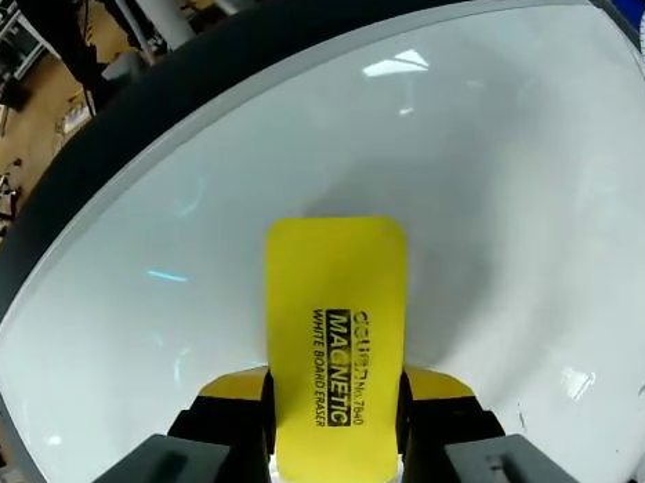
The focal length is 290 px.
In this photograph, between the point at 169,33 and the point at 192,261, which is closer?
the point at 192,261

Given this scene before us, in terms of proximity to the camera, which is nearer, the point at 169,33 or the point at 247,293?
the point at 247,293

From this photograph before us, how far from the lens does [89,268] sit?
0.137 m

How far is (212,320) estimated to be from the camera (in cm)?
12.7

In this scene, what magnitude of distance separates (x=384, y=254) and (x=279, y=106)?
0.097 meters

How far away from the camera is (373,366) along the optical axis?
87 millimetres

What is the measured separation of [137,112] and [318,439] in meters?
0.205

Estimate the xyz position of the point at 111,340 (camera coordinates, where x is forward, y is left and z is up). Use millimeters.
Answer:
(130, 124, -56)

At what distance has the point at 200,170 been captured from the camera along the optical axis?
137mm

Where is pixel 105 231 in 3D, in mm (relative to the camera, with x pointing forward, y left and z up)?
(139, 130, 7)

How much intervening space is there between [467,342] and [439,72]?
0.474 feet

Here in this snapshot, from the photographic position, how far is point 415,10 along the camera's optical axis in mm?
144

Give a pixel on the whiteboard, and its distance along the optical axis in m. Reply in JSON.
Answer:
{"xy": [508, 185], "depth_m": 0.124}

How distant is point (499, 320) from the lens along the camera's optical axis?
116mm

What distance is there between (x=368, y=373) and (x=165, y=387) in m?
0.111

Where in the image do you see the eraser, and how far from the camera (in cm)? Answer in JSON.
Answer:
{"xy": [336, 344], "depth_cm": 8.8}

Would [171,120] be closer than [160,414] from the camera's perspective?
No

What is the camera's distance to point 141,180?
14.0cm

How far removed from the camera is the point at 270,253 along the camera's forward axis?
0.304 ft
